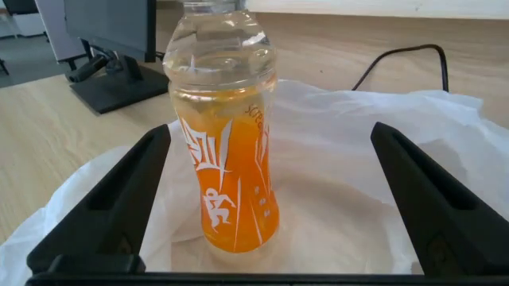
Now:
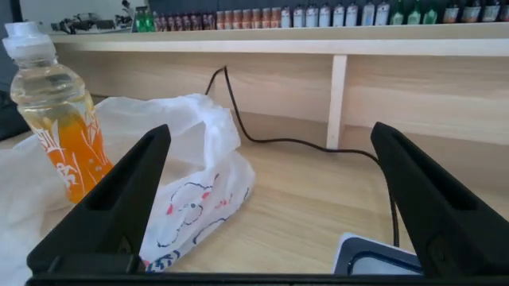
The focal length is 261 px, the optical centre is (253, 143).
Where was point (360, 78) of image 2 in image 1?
out of view
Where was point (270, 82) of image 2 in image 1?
[483, 75]
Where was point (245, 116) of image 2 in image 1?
hidden
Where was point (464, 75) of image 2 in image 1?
out of view
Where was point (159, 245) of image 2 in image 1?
out of view
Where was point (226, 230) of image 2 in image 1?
out of view
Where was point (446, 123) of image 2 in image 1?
out of view
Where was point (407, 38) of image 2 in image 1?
out of view
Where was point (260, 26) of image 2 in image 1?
out of view
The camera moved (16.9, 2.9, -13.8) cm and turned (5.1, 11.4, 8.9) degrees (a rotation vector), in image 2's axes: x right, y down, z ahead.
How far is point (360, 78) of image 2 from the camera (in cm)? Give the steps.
In image 1: out of view, so can't triangulate
Depth: about 44.5 cm
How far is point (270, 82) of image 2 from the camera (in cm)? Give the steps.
In image 1: (483, 75)
Lens distortion: small
Without the rotation = (483, 75) rotated by (-5.1, -11.4, -8.9) degrees = (391, 81)
Shift in x = 391 - 270 = 121 px
Pixels from centre = 391 - 253 = 138 px
Depth = (focal length * move right - pixels from centre * move ahead) / shift = (261 * 16.9 - 138 * (-13.8)) / 121 = (4410.9 - (-1904.4)) / 121 = 6315.3 / 121 = 52.2 cm
